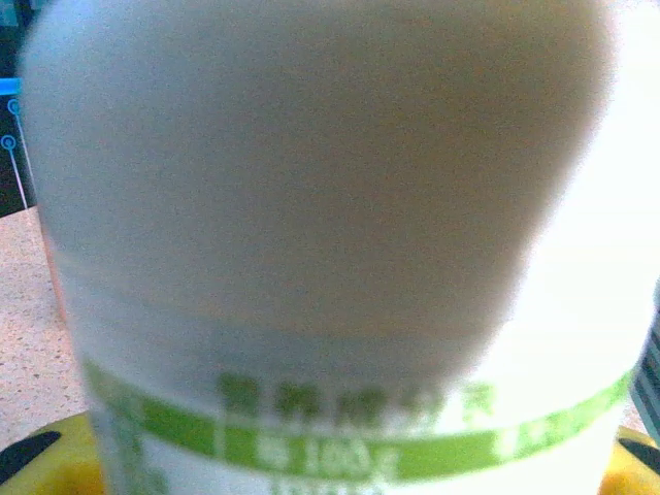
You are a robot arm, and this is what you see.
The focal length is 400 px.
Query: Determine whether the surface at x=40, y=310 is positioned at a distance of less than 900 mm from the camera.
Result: yes
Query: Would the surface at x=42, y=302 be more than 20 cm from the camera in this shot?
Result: yes
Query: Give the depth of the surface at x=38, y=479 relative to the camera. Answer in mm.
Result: 55 mm, roughly.
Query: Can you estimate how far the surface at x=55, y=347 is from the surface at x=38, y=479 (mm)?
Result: Just about 324 mm.
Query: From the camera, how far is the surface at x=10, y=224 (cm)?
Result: Its depth is about 47 cm.
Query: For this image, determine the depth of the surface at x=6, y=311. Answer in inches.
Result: 14 in.
